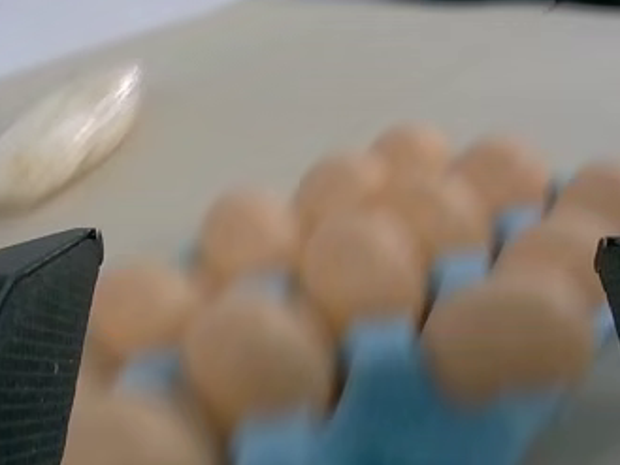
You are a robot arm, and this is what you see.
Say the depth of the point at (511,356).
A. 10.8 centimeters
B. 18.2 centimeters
B
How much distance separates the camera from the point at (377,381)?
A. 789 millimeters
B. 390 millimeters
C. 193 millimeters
C
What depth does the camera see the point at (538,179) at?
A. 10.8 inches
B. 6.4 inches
A
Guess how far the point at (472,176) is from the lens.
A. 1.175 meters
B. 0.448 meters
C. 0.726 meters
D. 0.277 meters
D
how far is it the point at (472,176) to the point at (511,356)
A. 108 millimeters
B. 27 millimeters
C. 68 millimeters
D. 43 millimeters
A
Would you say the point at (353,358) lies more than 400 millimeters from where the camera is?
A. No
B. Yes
A
